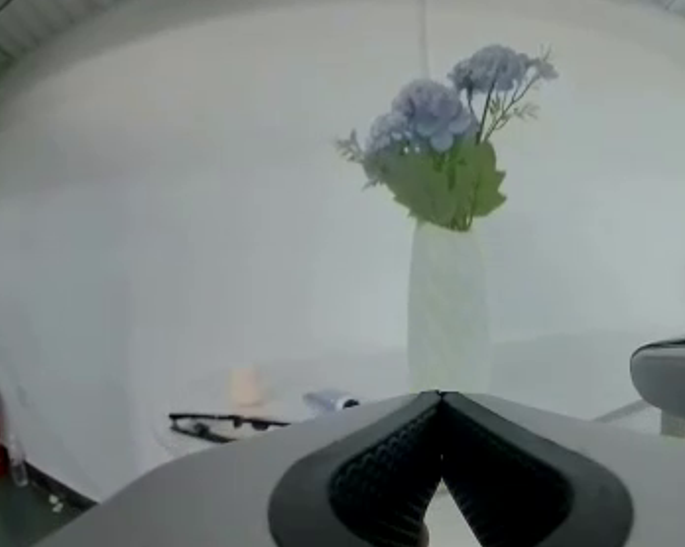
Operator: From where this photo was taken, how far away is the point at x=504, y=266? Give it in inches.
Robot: 28.1 inches
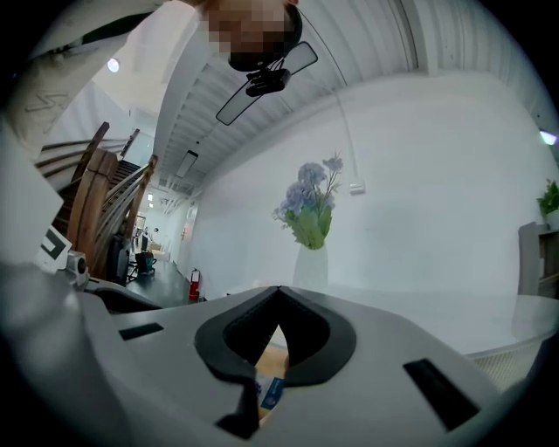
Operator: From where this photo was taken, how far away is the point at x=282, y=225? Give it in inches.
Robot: 40.3 inches
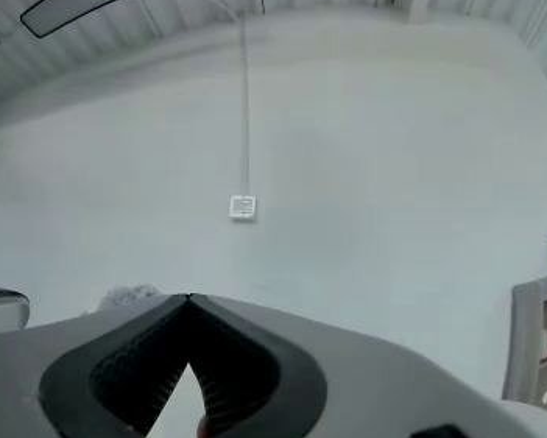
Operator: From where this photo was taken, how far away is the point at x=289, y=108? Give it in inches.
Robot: 37.6 inches
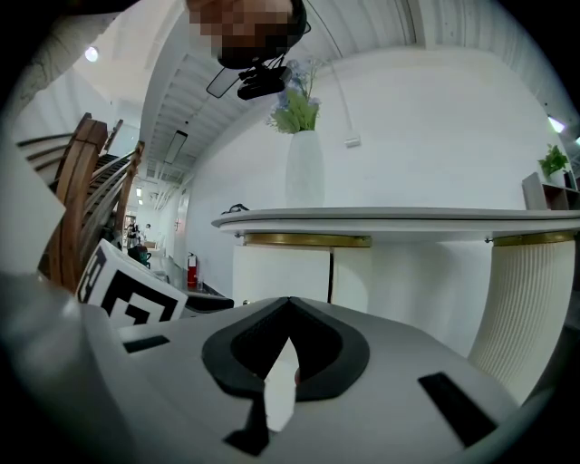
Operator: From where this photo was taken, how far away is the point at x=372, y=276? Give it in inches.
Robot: 21.9 inches
